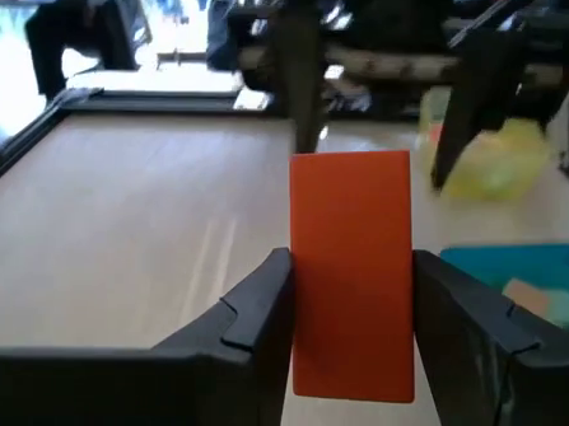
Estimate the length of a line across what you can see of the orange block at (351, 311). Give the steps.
Real span: about 6.1 cm
Opposite edges: (349, 153), (353, 399)
Apparent span = sqrt((353 - 349)^2 + (399 - 153)^2) = 246 px
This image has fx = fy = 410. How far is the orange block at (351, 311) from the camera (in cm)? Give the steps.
Depth = focal length * real span / apparent span = 410 * 6.1 / 246 = 10.2 cm
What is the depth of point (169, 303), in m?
0.375
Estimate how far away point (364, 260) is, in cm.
10.1
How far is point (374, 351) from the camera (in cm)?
10.0
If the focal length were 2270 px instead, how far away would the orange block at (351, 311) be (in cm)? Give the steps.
Depth = focal length * real span / apparent span = 2270 * 6.1 / 246 = 56.3 cm
